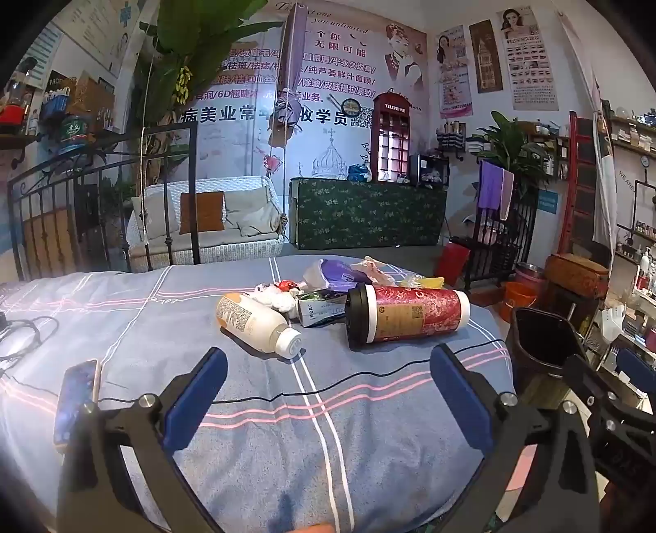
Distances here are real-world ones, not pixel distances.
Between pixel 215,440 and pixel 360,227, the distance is 102 inches.
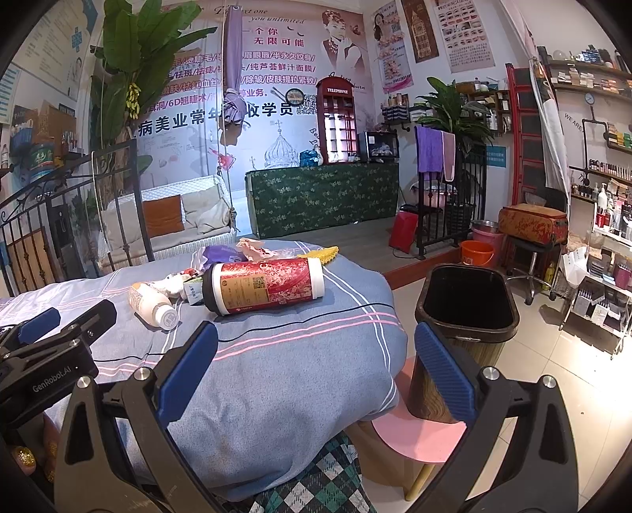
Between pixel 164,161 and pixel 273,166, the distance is 54 inches.
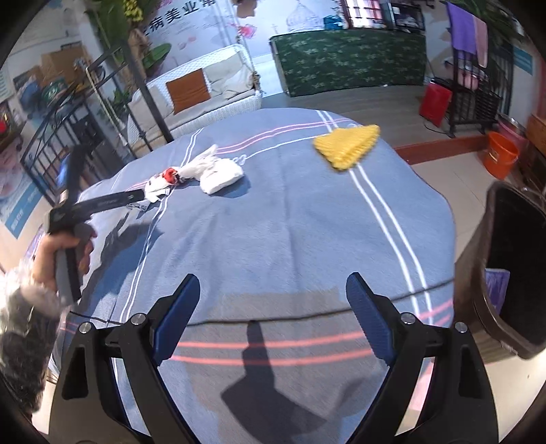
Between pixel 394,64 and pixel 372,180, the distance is 101 inches.
